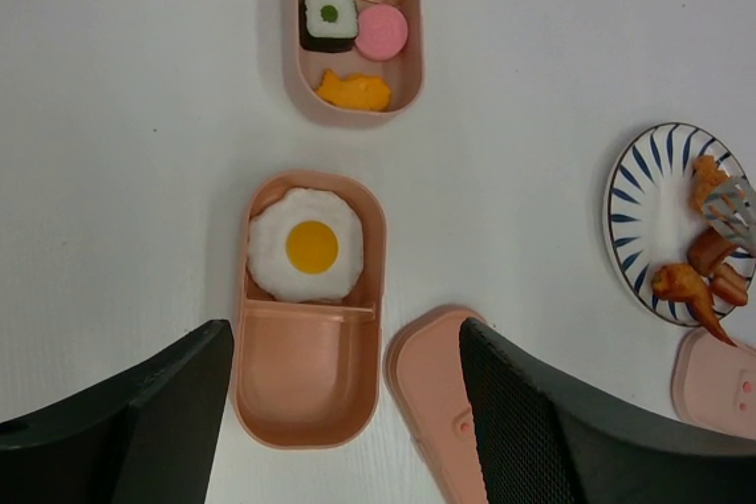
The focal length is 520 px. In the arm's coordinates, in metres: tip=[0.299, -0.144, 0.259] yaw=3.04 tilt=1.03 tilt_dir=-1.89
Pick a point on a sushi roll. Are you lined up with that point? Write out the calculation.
Sushi roll: pixel (326, 11)
Where the gripper would land if lowered vertically: (234, 330)
Offset right in the image: about 0.058 m
Offset up in the image: about 0.237 m
Image right, in the arm's axes = (cos(yaw), sin(yaw)) = (cos(3.04), sin(3.04)) = (-0.995, 0.101)
Image up, in the arm's axes = (-sin(yaw), cos(yaw)) = (-0.101, -0.995)
Move = offset right * image right + offset up * image up = 0.058 * (-0.995, 0.101) + 0.237 * (-0.101, -0.995) = (-0.082, -0.230) m
New position = tip + move = (0.299, -0.144) + (-0.082, -0.230) = (0.217, -0.374) m
Distance to move = sqrt((-0.082)^2 + (-0.230)^2) = 0.244 m
Lined up (within 0.02 m)? 0.244 >= 0.02, so no
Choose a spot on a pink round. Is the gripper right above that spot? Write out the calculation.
Pink round: pixel (382, 25)
Where the gripper would land if lowered vertically: (234, 330)
Offset right in the image: about 0.105 m
Offset up in the image: about 0.237 m
Image right, in the arm's axes = (cos(yaw), sin(yaw)) = (cos(3.04), sin(3.04)) = (-0.995, 0.101)
Image up, in the arm's axes = (-sin(yaw), cos(yaw)) = (-0.101, -0.995)
Move = offset right * image right + offset up * image up = 0.105 * (-0.995, 0.101) + 0.237 * (-0.101, -0.995) = (-0.128, -0.225) m
New position = tip + move = (0.299, -0.144) + (-0.128, -0.225) = (0.171, -0.369) m
Distance to move = sqrt((-0.128)^2 + (-0.225)^2) = 0.259 m
Lined up (within 0.02 m)? 0.259 >= 0.02, so no
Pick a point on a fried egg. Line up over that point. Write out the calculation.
Fried egg: pixel (307, 238)
Where the gripper would land if lowered vertically: (234, 330)
Offset right in the image: about 0.049 m
Offset up in the image: about 0.067 m
Image right, in the arm's axes = (cos(yaw), sin(yaw)) = (cos(3.04), sin(3.04)) = (-0.995, 0.101)
Image up, in the arm's axes = (-sin(yaw), cos(yaw)) = (-0.101, -0.995)
Move = offset right * image right + offset up * image up = 0.049 * (-0.995, 0.101) + 0.067 * (-0.101, -0.995) = (-0.056, -0.062) m
New position = tip + move = (0.299, -0.144) + (-0.056, -0.062) = (0.243, -0.206) m
Distance to move = sqrt((-0.056)^2 + (-0.062)^2) = 0.084 m
Already lined up (within 0.02 m)? 0.084 >= 0.02, so no
